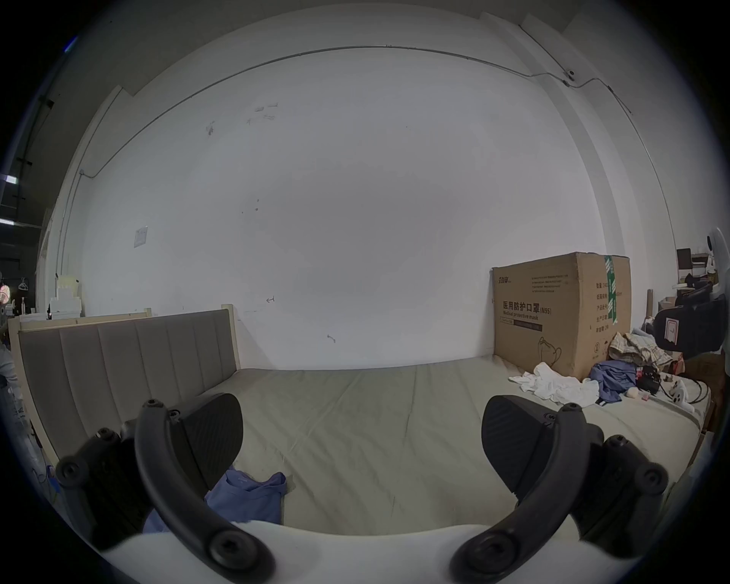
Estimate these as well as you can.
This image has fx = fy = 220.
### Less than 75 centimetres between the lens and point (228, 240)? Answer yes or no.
No.

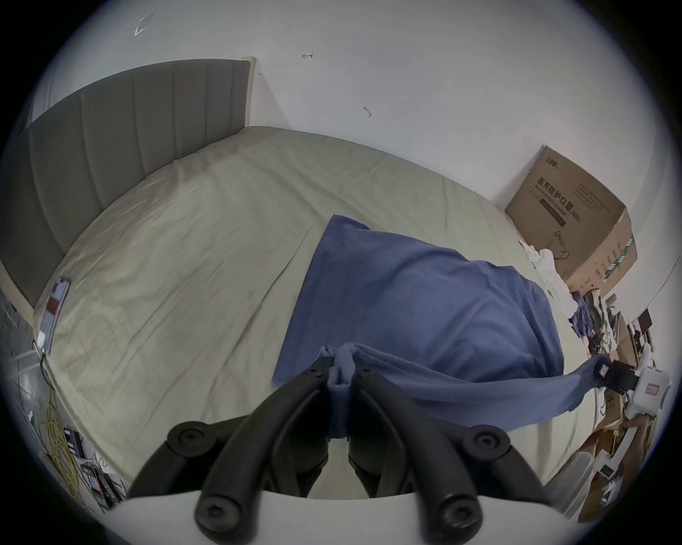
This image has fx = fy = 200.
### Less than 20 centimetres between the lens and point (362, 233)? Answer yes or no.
No.

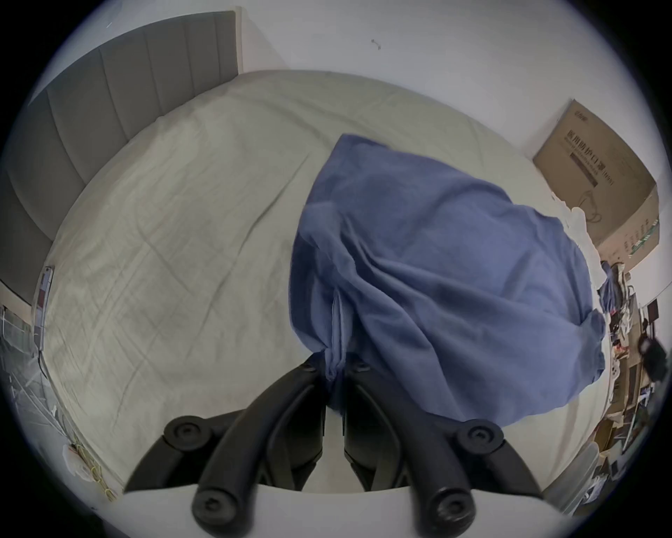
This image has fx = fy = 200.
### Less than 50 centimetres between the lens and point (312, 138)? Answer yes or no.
Yes.

